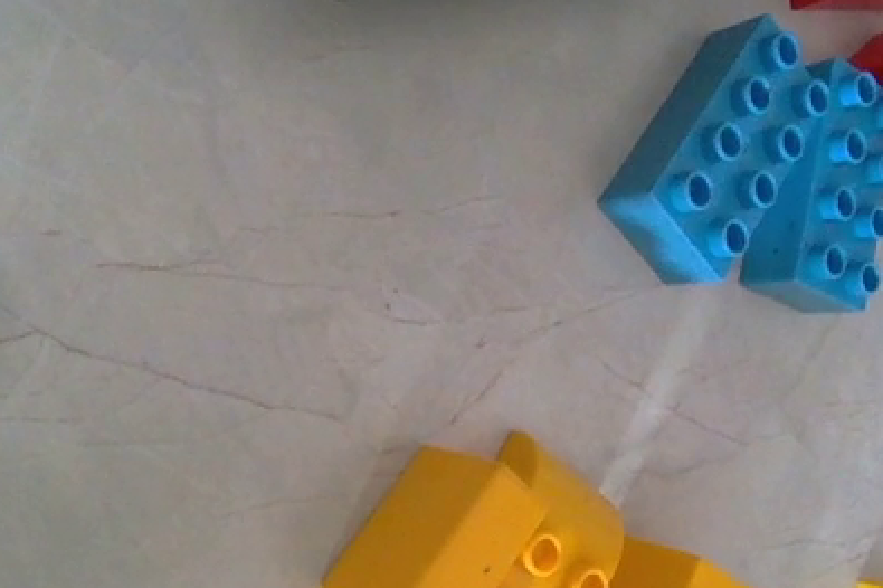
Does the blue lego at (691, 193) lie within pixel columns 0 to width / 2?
no
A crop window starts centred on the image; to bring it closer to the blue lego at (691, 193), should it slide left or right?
right
